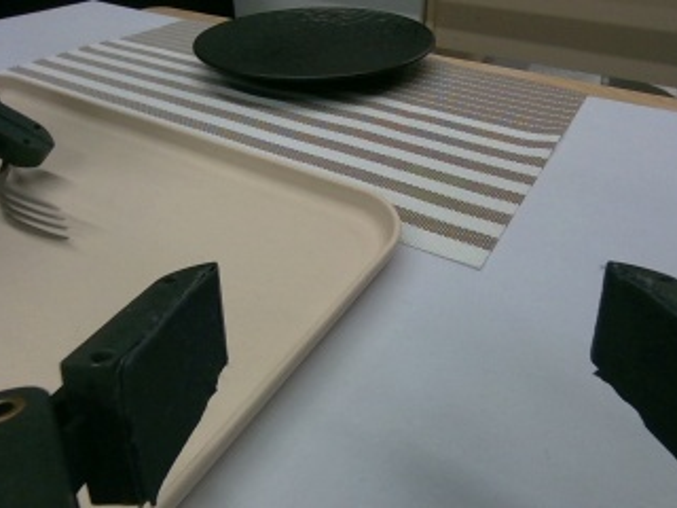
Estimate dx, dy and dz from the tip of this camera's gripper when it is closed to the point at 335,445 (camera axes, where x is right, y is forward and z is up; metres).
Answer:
(-0.017, 0.032, -0.051)

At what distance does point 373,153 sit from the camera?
28.5 centimetres

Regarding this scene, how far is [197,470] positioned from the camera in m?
0.130

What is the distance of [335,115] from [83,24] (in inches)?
15.43

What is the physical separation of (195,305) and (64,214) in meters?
0.196

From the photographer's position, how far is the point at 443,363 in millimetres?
165

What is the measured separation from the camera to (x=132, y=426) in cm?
6.6

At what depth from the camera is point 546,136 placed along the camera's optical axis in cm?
29.9

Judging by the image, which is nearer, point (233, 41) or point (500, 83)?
point (500, 83)

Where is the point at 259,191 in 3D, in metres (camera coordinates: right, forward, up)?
(-0.042, 0.253, 0.034)

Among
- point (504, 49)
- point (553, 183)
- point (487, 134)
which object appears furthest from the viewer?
point (504, 49)

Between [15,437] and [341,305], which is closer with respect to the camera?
[15,437]

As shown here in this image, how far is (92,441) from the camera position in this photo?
6.6cm

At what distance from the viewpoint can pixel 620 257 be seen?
206 millimetres

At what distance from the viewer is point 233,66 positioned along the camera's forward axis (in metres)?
0.377

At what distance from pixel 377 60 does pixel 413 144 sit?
130mm

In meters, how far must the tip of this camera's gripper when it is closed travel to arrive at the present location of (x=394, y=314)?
0.075

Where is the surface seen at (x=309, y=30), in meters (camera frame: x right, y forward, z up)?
(-0.027, 0.447, 0.217)

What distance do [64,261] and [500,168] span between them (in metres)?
0.233

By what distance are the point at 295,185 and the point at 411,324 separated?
4.28 inches

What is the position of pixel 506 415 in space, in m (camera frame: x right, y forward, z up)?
(0.056, 0.148, -0.054)

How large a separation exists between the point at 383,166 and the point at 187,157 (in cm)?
11.8

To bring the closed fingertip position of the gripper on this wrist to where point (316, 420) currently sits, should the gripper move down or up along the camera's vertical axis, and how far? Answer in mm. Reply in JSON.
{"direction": "down", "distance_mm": 46}

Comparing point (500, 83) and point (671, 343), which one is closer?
point (671, 343)

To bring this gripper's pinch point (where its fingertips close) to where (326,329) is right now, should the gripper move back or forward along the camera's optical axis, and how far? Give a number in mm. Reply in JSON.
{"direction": "forward", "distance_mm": 57}

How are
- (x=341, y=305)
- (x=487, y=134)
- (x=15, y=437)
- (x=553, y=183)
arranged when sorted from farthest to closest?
(x=487, y=134), (x=553, y=183), (x=341, y=305), (x=15, y=437)

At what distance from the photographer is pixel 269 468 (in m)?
0.138
